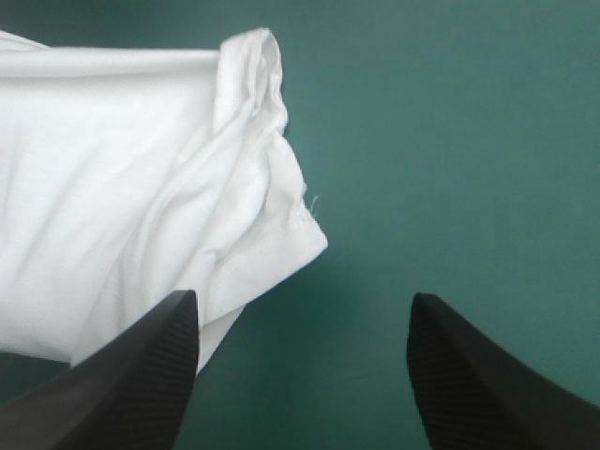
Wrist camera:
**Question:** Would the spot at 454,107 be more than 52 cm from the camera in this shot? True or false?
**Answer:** false

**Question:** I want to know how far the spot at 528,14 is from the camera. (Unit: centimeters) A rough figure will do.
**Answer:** It's 26 cm away.

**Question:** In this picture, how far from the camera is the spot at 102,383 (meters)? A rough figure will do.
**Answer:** It's 0.08 m away.

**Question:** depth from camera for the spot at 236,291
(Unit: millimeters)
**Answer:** Somewhere near 234 mm.

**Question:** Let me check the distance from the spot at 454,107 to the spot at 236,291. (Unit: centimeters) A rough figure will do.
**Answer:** About 15 cm.

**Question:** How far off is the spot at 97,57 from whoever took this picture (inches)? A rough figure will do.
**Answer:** About 10 in from the camera.

